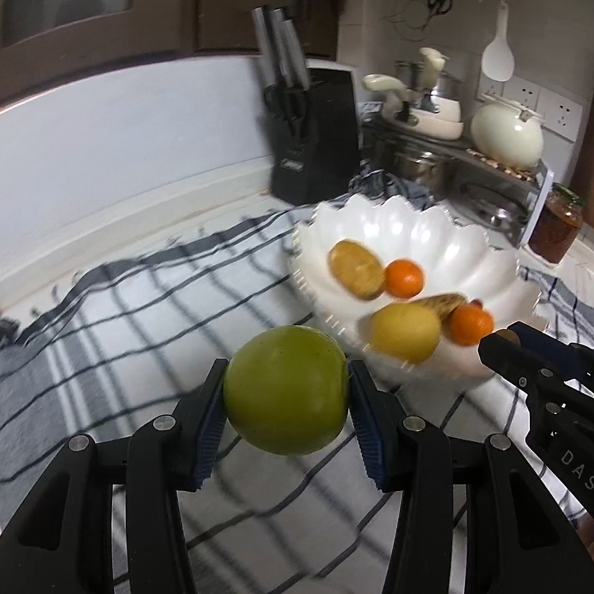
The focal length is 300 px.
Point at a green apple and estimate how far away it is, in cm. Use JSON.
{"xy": [287, 380], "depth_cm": 8.7}
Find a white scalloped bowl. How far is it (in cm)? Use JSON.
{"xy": [457, 259], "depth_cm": 36.2}
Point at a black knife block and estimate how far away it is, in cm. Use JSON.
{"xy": [315, 168], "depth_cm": 44.4}
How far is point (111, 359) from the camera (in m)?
0.253
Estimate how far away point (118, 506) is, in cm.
13.7
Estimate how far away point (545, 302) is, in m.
0.328
